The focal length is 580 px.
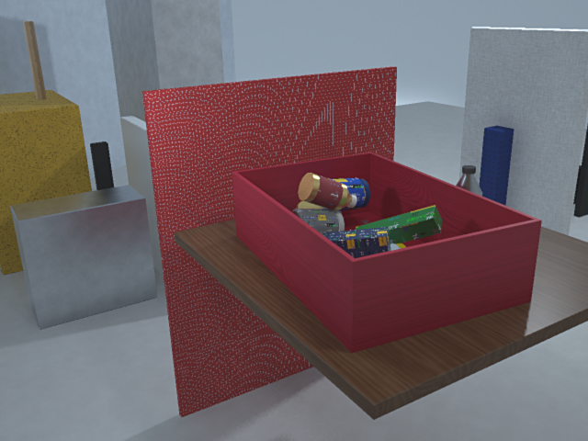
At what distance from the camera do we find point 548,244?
54.87 inches

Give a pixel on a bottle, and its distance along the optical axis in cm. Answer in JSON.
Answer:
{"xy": [325, 192], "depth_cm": 130.3}

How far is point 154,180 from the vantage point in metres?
1.55

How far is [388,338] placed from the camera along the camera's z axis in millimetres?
1010

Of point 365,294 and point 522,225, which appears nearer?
point 365,294

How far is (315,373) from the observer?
2026 millimetres

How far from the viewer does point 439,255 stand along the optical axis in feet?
3.28

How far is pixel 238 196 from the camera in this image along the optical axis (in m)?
1.43

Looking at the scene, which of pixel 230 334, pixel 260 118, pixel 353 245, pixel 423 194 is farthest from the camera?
pixel 230 334

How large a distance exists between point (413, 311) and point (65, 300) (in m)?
1.77

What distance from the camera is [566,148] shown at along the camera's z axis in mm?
2692

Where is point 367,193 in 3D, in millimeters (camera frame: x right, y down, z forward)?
(181, -67, 1441)

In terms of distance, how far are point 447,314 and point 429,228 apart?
0.736 ft

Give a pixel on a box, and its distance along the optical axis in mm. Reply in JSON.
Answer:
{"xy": [410, 225], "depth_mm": 1225}

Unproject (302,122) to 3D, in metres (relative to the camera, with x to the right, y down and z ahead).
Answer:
(0.026, -0.293, 1.745)

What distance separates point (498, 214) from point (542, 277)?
0.19 metres

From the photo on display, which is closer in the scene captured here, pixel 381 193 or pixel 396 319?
pixel 396 319

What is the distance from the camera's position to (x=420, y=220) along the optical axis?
1.21 m

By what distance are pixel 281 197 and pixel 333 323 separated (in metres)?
0.55
